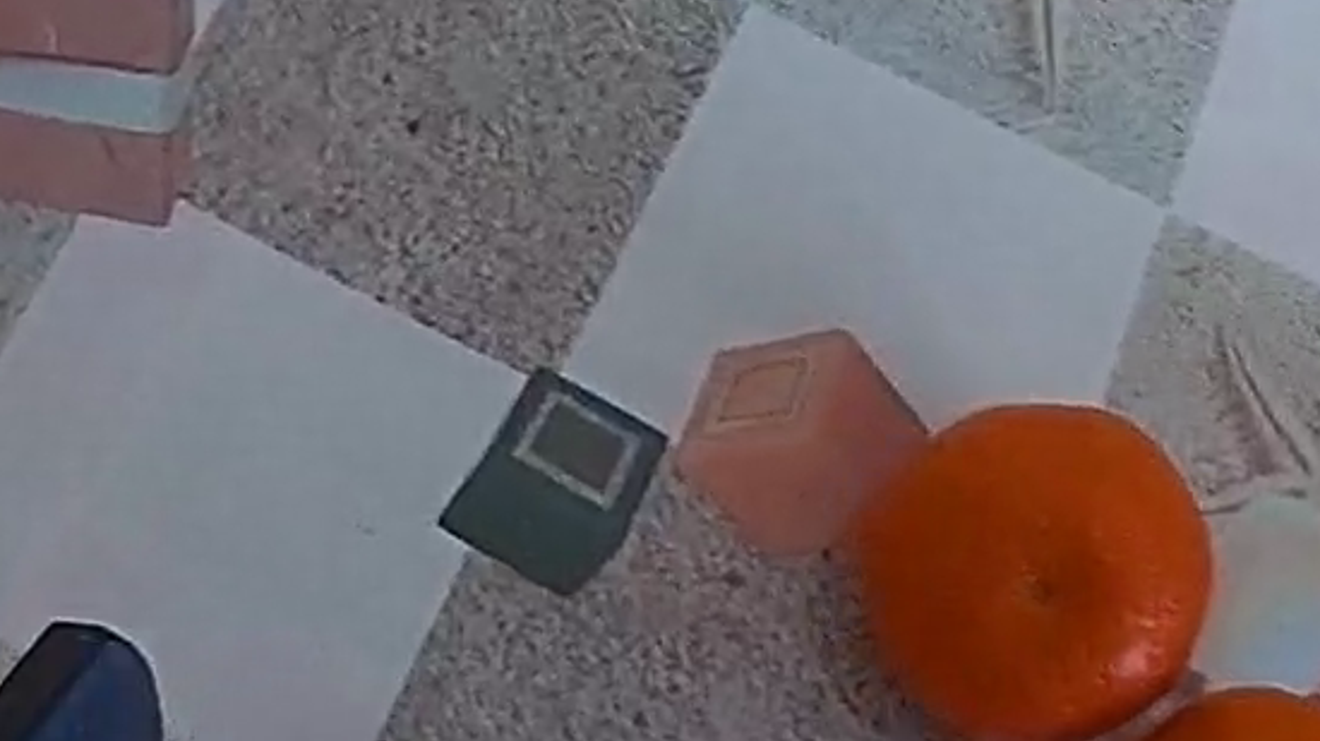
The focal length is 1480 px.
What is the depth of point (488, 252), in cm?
18.5
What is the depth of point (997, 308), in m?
0.192
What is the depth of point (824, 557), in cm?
17.6
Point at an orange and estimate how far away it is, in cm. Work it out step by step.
Pixel: (1033, 567)
Endpoints: (885, 659), (1187, 486)
Span in the image = √((1187 − 885)² + (659 − 486)²) = 348 px
Real span ≈ 3.8 cm
Distance = focal length × real span / span in the image = 1480 × 3.8 / 348 = 16.2 cm
